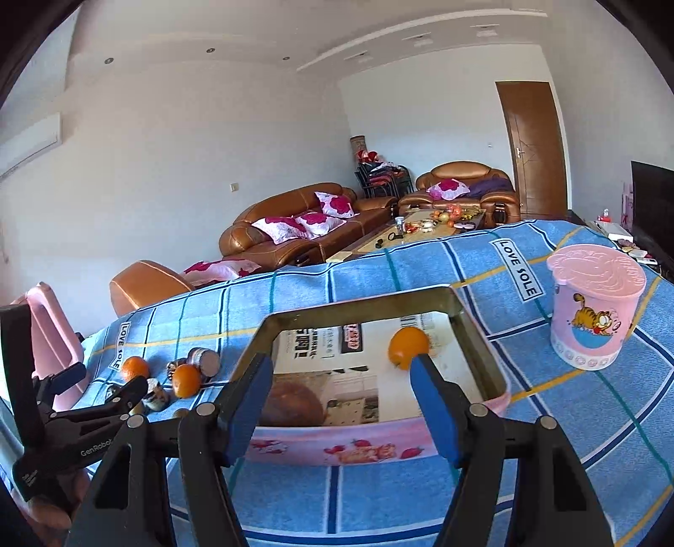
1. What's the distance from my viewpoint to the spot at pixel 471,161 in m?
3.2 meters
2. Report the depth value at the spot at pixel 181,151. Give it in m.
1.9 meters
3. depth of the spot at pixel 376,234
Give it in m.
1.8 meters
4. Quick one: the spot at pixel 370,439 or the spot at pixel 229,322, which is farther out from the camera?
the spot at pixel 229,322
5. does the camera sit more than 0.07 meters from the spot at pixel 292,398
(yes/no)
yes
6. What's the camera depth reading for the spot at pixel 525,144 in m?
2.7 meters
